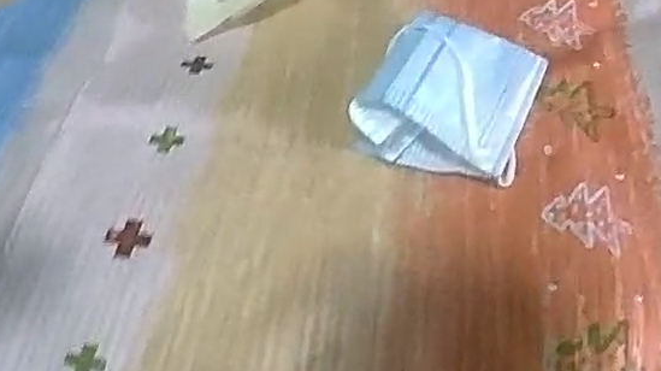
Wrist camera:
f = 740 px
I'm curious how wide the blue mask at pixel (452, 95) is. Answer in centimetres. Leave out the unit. 7
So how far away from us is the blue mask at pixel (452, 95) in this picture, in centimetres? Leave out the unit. 30
